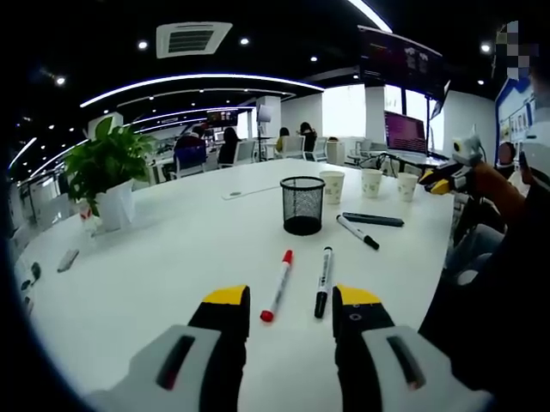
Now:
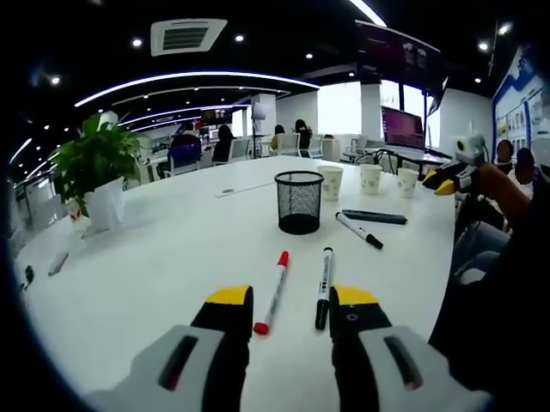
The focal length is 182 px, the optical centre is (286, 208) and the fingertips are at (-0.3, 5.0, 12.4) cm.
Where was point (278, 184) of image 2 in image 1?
[283, 188]
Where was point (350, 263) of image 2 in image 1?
[348, 261]
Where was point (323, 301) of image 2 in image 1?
[322, 293]
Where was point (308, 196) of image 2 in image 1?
[311, 200]
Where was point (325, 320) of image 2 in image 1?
[324, 311]
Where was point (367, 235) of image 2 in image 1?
[365, 236]
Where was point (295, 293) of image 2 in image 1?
[297, 287]
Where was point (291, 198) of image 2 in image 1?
[295, 202]
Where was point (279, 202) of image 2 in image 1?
[284, 205]
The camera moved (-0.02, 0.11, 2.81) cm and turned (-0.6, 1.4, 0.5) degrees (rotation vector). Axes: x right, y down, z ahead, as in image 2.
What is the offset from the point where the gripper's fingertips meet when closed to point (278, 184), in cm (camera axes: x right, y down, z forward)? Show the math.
Same point in image 1: (283, 188)
Lens distortion: small
Without the rotation = (283, 188) rotated by (0.6, -1.4, -0.5) degrees = (278, 186)
Shift in y = 186 - 184 = 2 px, too small to triangulate
Estimated depth: about 31.1 cm
Right of the camera = (x - centre x) * depth / focal length = (278 - 286) * 31.1 / 182 = -1.4 cm
Down from the camera = (y - centre y) * depth / focal length = (184 - 208) * 31.1 / 182 = -4.1 cm
From the fingertips = (right, down, depth) - fingertips = (-1.4, -4.1, 31.1) - (-0.3, 5.0, 12.4) = (-1.1, -9.1, 18.7) cm
Between the fingers? no
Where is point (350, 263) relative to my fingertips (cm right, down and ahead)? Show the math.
Same point in image 1: (348, 261)
Lens distortion: small
Without the rotation = (348, 261) rotated by (0.6, -1.4, -0.5) degrees = (343, 258)
Shift in x = 343 - 350 = -7 px, too small to triangulate
Estimated depth: about 24.8 cm
Right of the camera: about 9.4 cm
Down from the camera: about 8.1 cm
From the fingertips = (right, down, depth) - fingertips = (9.4, 8.1, 24.8) - (-0.3, 5.0, 12.4) = (9.7, 3.1, 12.4) cm
Between the fingers? no
